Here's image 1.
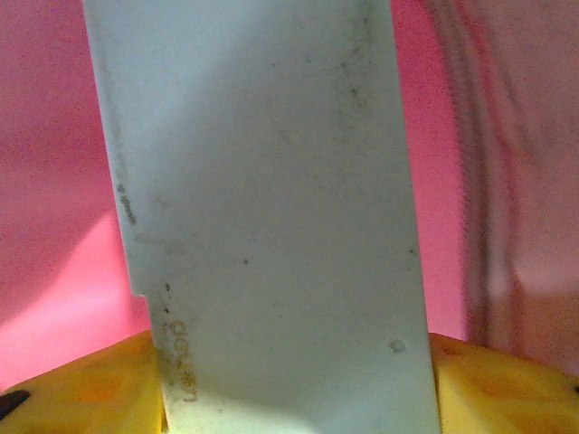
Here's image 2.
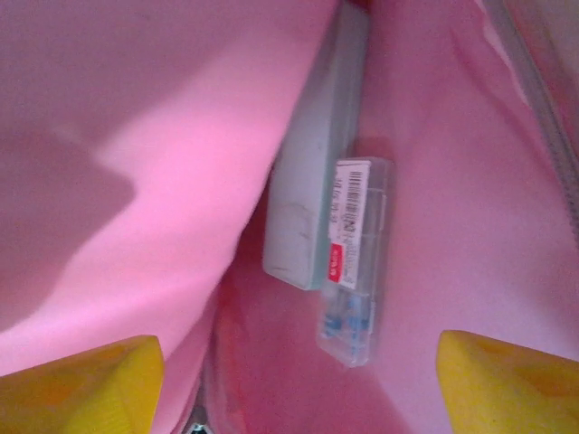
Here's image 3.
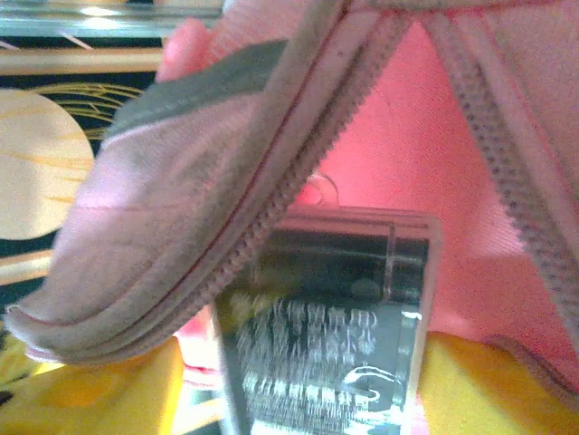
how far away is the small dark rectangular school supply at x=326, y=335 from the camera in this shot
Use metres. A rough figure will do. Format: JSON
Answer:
{"estimate_m": 0.08}
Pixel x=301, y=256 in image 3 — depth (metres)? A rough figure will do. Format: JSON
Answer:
{"estimate_m": 0.07}
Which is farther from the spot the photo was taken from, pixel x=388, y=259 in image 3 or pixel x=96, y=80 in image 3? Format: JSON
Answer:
{"estimate": "pixel x=96, y=80 in image 3"}
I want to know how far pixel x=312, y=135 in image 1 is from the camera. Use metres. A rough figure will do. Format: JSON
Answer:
{"estimate_m": 0.07}
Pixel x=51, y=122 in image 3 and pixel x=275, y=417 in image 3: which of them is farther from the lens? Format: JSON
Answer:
{"estimate": "pixel x=51, y=122 in image 3"}
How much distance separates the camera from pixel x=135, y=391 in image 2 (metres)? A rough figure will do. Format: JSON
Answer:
{"estimate_m": 0.08}
